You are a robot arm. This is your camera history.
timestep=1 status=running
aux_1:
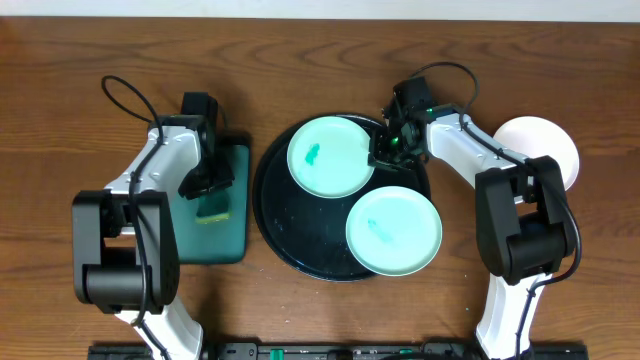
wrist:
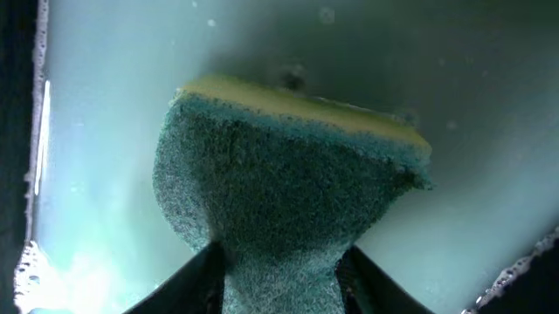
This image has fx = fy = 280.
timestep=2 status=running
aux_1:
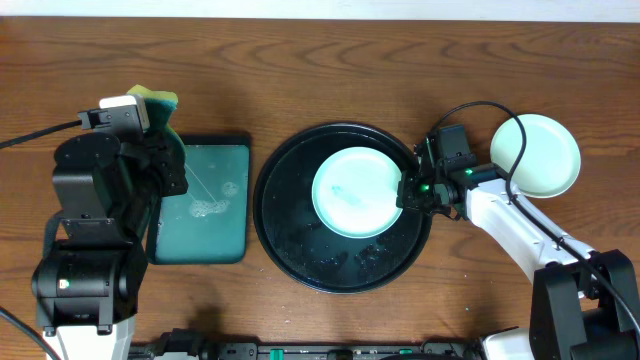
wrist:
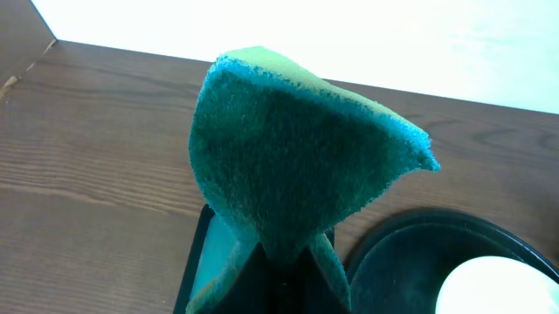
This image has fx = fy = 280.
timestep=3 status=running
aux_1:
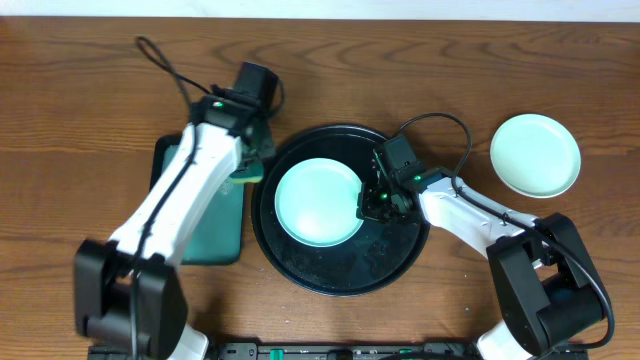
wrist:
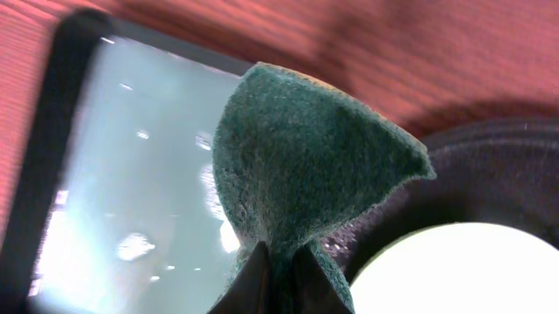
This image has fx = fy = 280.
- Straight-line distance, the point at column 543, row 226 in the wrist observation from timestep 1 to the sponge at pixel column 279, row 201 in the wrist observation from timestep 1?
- about 4 inches
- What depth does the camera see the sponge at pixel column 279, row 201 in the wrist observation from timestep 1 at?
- about 3 inches
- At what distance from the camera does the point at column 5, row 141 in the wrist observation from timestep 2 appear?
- about 19 inches
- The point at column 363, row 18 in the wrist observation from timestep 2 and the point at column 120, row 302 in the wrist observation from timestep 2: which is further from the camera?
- the point at column 363, row 18 in the wrist observation from timestep 2
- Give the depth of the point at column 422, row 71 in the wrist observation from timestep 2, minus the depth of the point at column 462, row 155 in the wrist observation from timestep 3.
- 15 inches
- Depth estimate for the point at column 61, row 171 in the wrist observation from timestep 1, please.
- about 4 inches
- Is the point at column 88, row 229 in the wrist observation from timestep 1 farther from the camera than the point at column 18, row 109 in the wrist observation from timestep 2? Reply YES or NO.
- NO
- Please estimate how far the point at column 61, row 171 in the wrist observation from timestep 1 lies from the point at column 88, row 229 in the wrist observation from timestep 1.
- about 1 inch
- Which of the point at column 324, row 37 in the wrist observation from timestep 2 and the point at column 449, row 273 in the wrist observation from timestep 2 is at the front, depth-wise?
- the point at column 449, row 273 in the wrist observation from timestep 2
